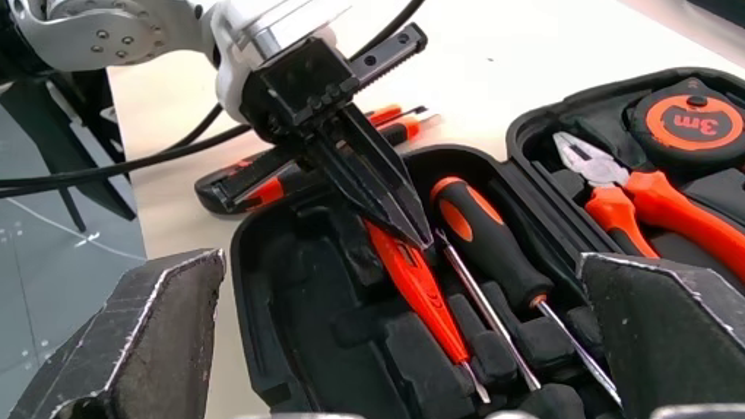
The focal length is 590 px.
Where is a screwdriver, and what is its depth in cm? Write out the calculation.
Position in the image: (476, 225)
Endpoints: (512, 306), (548, 279)
Apparent span = sqrt((548 - 512)^2 + (306 - 279)^2) = 45 px
Actual span ≈ 2.0 cm
Distance = focal length * actual span / apparent span = 590 * 2.0 / 45 = 26.2 cm
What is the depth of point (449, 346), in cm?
23.3
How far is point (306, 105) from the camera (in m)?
0.243
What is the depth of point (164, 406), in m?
0.070
